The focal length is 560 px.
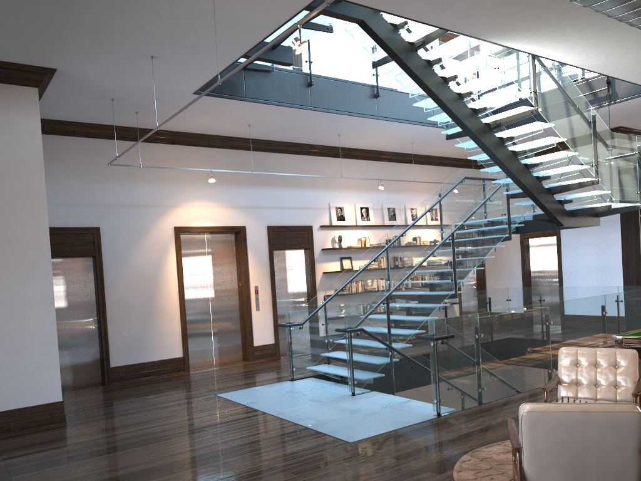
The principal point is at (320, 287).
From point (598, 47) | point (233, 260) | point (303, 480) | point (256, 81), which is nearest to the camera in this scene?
point (303, 480)

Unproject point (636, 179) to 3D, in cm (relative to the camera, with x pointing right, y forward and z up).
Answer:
(517, 909, 178)

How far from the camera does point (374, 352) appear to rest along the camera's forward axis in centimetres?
779

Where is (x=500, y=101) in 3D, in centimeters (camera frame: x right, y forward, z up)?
(245, 755, 253)

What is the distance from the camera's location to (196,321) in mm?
10716

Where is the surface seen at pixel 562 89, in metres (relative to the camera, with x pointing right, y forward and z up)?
(3.44, 7.88, 2.81)

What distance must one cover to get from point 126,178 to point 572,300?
295 inches

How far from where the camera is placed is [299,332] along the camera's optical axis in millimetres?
8926

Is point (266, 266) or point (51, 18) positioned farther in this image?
point (266, 266)

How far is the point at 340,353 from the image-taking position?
9.07 meters

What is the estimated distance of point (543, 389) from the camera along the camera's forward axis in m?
4.86

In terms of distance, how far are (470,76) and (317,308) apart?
6.17 m

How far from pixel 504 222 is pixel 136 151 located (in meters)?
6.55

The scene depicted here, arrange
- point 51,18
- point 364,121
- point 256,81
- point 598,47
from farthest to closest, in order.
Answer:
point 364,121, point 256,81, point 598,47, point 51,18

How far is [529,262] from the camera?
14.3 m

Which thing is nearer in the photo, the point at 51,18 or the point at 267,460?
the point at 267,460

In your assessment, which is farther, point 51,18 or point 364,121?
point 364,121

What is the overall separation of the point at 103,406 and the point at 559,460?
645 centimetres

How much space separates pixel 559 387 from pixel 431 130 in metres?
7.23

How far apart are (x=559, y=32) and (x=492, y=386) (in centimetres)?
434

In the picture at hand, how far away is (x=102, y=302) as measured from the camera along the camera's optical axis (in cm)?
944

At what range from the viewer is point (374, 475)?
182 inches

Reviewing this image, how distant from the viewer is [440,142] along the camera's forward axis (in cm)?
1235
